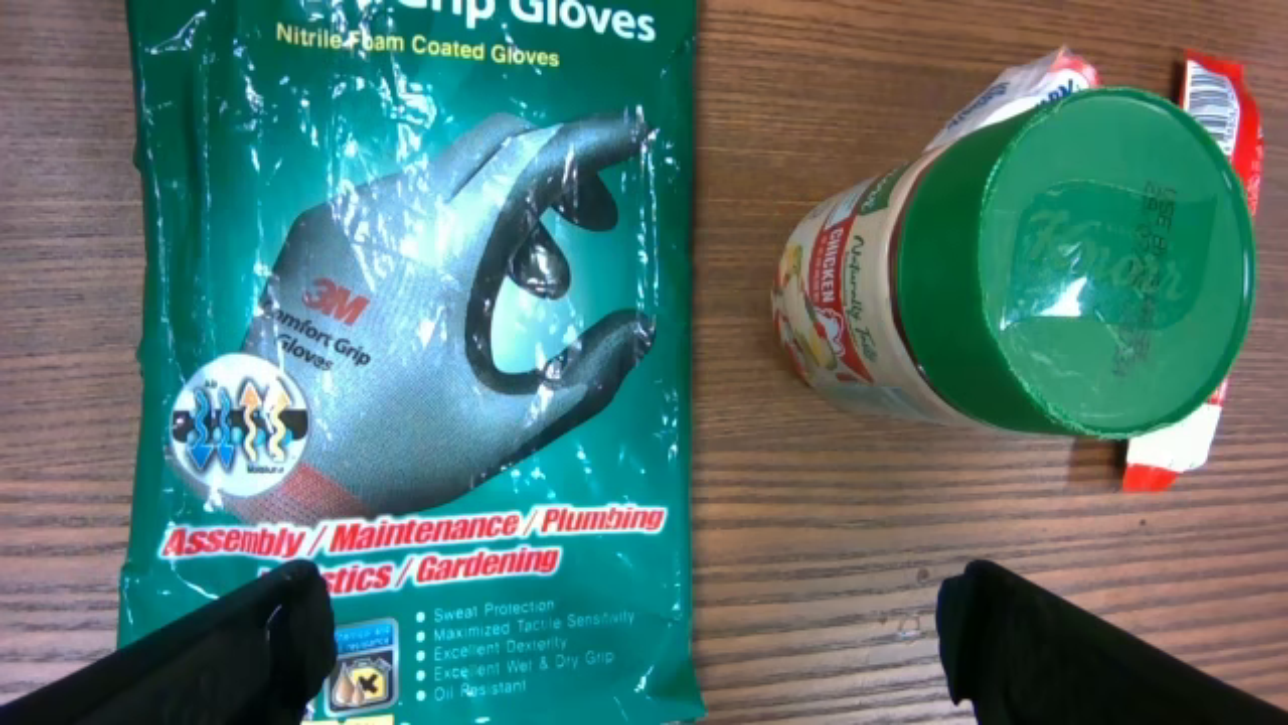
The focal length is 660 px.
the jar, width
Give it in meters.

0.059

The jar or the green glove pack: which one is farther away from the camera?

green glove pack

